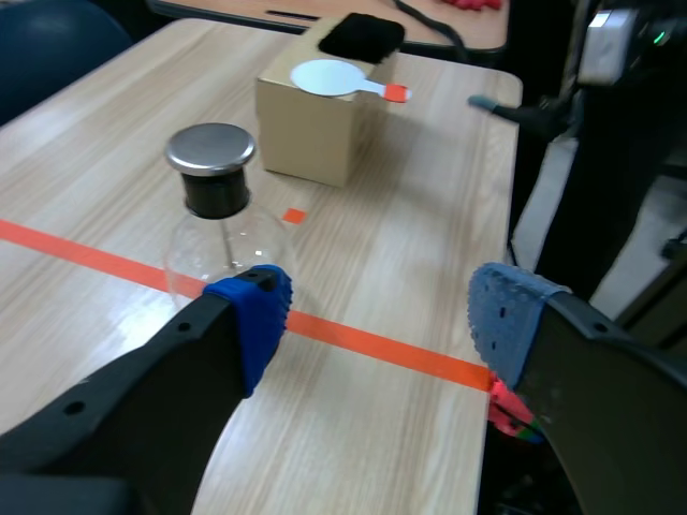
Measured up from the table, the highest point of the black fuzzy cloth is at 114 mm.
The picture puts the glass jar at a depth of 261 mm.
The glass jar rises 153 mm from the table.
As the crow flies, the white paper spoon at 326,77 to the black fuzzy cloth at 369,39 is 77 mm.
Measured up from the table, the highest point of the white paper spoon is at 101 mm.
